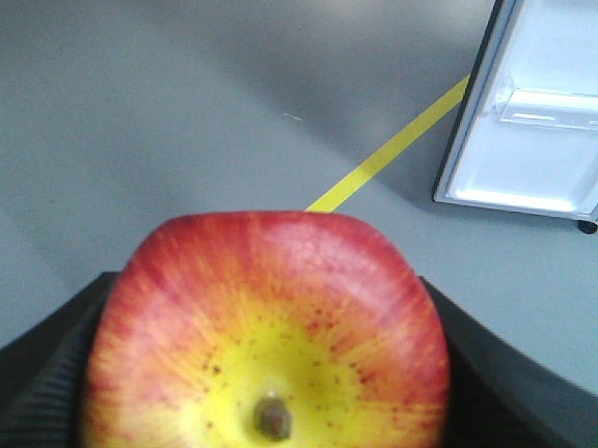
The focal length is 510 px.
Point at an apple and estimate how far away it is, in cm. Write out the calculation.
Location: (257, 329)
Endpoints: (97, 329), (441, 329)
Size in pixels = 441 - 97 = 344 px
True size: about 6.0 cm
Distance = focal length * true size / size in pixels = 510 * 6.0 / 344 = 8.9 cm
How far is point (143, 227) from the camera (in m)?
1.359
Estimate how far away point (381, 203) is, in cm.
137.8
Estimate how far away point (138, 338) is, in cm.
8.5
